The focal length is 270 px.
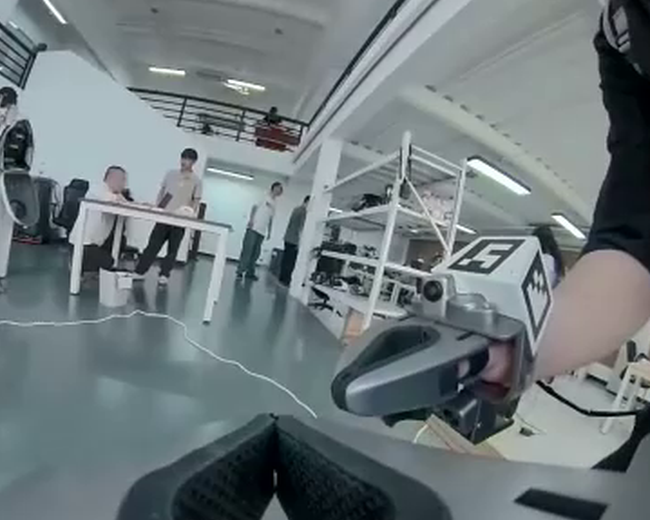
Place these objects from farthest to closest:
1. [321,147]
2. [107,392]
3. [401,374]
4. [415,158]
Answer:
[321,147]
[415,158]
[107,392]
[401,374]

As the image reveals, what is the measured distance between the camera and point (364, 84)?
2.727 m

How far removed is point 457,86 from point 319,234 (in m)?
2.453

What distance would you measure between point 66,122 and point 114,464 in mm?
5645

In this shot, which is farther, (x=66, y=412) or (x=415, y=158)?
(x=415, y=158)

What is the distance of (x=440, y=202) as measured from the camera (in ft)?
7.514

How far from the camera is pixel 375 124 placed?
12.473ft

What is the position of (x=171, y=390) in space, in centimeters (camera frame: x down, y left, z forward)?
(54.9, 63.1, 94.7)

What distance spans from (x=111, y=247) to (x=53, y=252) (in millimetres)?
1697

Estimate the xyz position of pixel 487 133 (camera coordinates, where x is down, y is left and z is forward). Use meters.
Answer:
(-1.507, -1.969, 3.014)

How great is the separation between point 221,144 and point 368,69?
367.9 cm

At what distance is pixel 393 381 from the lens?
0.160 meters

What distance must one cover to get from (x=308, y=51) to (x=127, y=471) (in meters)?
8.363

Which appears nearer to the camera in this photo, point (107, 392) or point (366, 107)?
point (107, 392)

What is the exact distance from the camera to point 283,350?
1777mm

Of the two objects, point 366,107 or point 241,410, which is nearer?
point 241,410

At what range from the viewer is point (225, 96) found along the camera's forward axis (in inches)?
324.58

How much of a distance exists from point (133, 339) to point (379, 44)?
10.563ft

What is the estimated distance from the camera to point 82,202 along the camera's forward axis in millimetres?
1545

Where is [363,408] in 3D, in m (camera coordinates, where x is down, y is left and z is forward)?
(0.090, -0.026, 0.155)

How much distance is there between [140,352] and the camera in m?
1.152

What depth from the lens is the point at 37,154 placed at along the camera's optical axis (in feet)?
10.034

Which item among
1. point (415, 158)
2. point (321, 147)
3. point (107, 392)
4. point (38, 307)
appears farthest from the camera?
point (321, 147)
